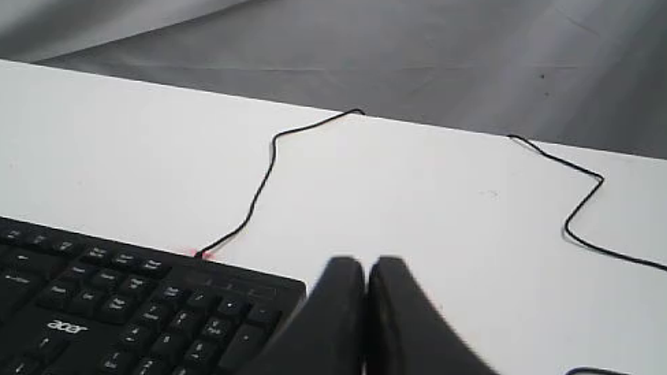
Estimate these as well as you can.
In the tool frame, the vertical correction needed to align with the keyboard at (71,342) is 15.0 centimetres down.
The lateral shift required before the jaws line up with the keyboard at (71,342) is 15.3 centimetres to the left.
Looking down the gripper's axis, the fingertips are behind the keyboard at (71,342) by 20.8 centimetres.
